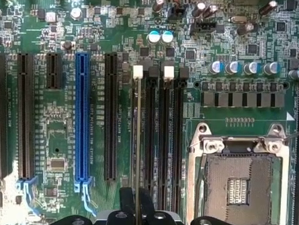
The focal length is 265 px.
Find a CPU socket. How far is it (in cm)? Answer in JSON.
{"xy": [238, 182], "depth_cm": 19.6}
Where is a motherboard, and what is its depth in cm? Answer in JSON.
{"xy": [60, 31], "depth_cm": 19.2}
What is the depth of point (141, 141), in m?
0.19
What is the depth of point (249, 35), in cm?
19.3
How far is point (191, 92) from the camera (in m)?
0.19
